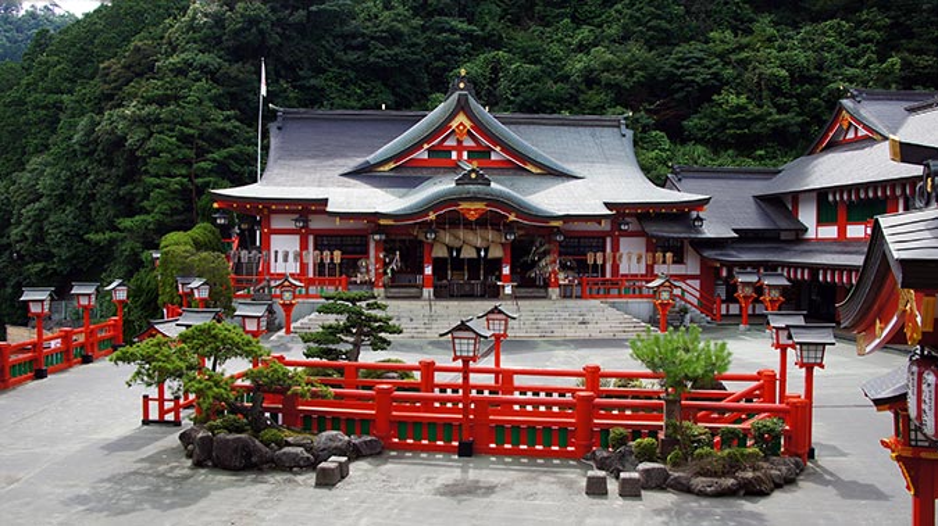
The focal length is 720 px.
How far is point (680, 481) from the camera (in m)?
9.641
